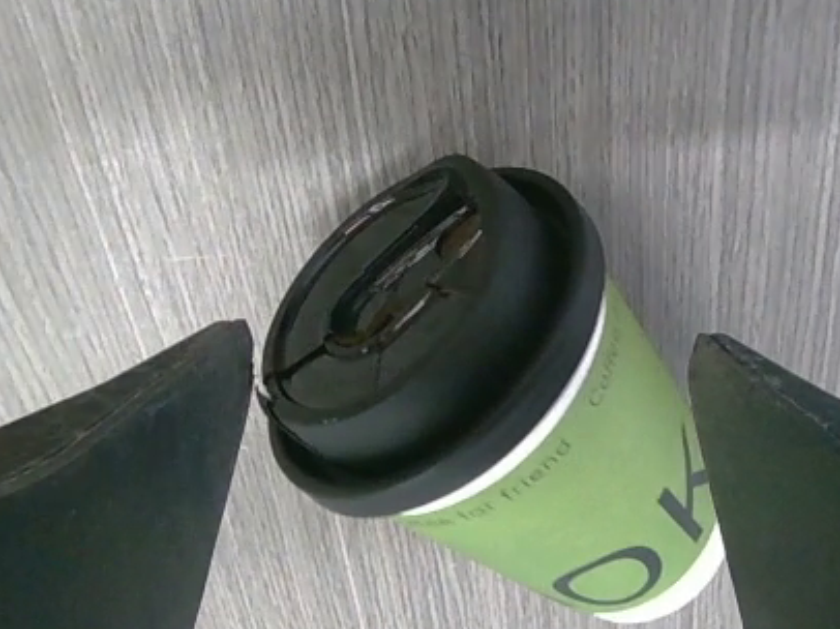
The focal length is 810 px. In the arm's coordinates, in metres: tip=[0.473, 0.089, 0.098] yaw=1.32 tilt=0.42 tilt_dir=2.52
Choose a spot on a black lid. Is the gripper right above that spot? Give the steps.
Black lid: pixel (439, 321)
Where the gripper would land: (465, 347)
Error right in the picture ≈ -0.004 m
Error up in the picture ≈ 0.002 m
Picture right, in the arm's axes = (cos(yaw), sin(yaw)) = (cos(1.32), sin(1.32)) = (0.248, 0.969)
Picture up, in the arm's axes = (-sin(yaw), cos(yaw)) = (-0.969, 0.248)
Move = error right * picture right + error up * picture up = -0.004 * (0.248, 0.969) + 0.002 * (-0.969, 0.248) = (-0.003, -0.003) m
Goal = tip + move = (0.473, 0.089) + (-0.003, -0.003) = (0.470, 0.086) m
Length of the move = sqrt((-0.003)^2 + (-0.003)^2) = 0.004 m
Lined up (within 0.02 m)? 0.004 < 0.02, so yes
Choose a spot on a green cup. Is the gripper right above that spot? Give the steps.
Green cup: pixel (466, 383)
Where the gripper would land: (465, 347)
Error right in the picture ≈ 0.000 m
Error up in the picture ≈ -0.006 m
Picture right, in the arm's axes = (cos(yaw), sin(yaw)) = (cos(1.32), sin(1.32)) = (0.248, 0.969)
Picture up, in the arm's axes = (-sin(yaw), cos(yaw)) = (-0.969, 0.248)
Move = error right * picture right + error up * picture up = 0.000 * (0.248, 0.969) + (-0.006) * (-0.969, 0.248) = (0.006, -0.001) m
Goal = tip + move = (0.473, 0.089) + (0.006, -0.001) = (0.479, 0.088) m
Length of the move = sqrt(0.006^2 + (-0.001)^2) = 0.006 m
Lined up (within 0.02 m)? 0.006 < 0.02, so yes
